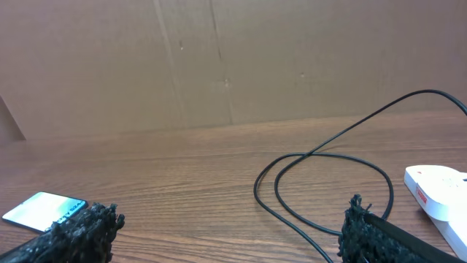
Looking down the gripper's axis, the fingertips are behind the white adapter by 15.5 cm.
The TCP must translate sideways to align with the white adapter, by 23.9 cm to the right.
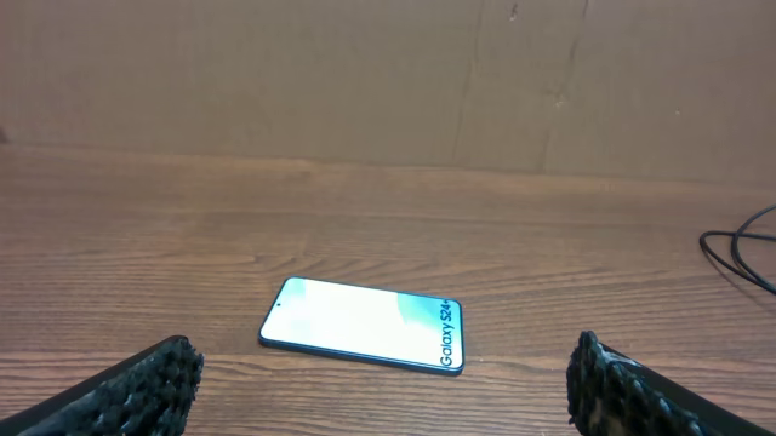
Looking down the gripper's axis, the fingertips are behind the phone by 17.9 cm.
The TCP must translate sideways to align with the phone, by 4.3 cm to the left.
